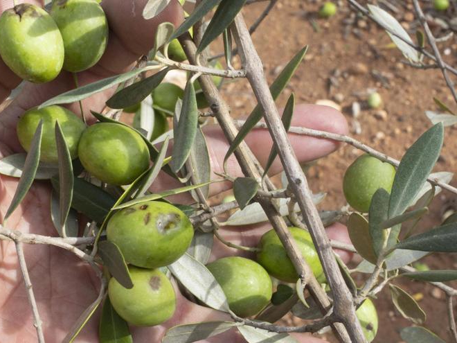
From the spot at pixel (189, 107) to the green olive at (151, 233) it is 1.5 in.
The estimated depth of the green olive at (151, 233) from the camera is 8.9 in.
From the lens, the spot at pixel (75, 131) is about 10.0 in away.
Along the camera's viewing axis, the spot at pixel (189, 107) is 9.3 in out.
